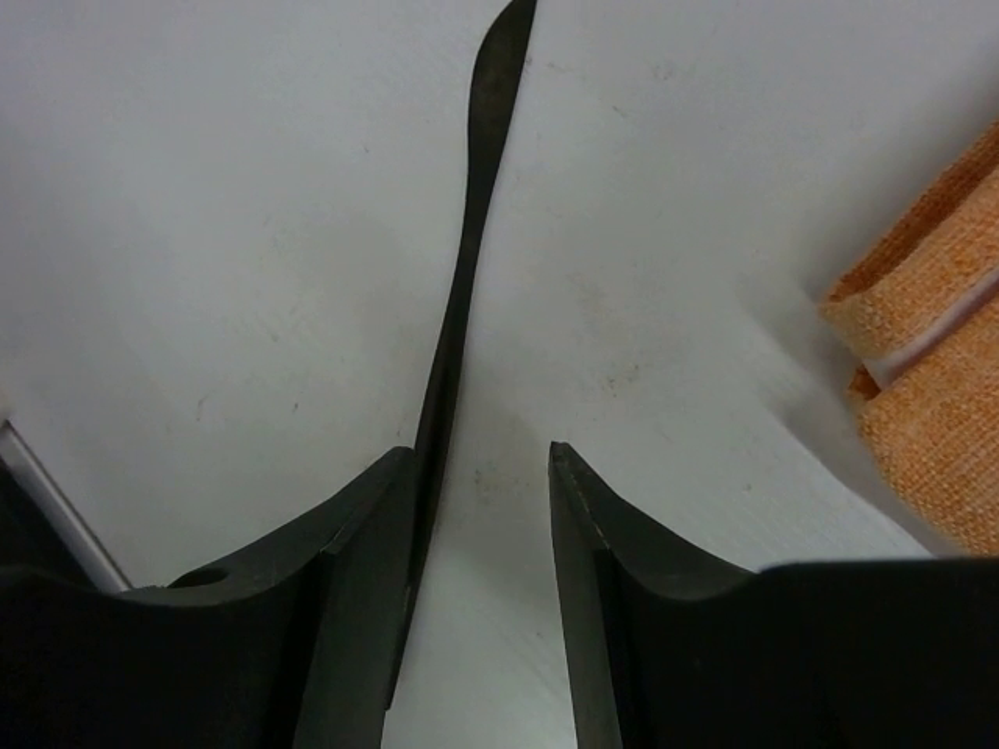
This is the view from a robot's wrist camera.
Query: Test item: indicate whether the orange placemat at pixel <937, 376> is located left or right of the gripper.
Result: right
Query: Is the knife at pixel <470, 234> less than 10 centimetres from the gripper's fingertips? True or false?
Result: true
